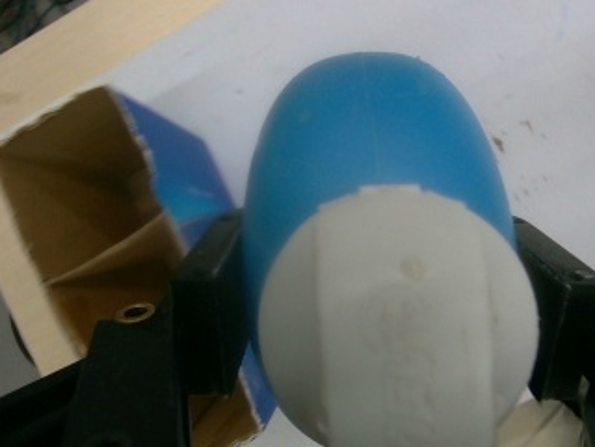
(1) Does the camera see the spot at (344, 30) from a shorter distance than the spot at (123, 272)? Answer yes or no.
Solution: No
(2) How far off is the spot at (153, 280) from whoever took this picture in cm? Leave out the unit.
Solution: 38.6
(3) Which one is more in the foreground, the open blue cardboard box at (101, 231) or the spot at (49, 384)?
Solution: spot at (49, 384)
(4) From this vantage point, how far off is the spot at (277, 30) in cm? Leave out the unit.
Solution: 41.7
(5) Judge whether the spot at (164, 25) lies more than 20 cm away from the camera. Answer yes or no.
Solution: Yes
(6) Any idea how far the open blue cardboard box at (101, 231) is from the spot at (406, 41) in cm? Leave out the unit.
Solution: 33.8
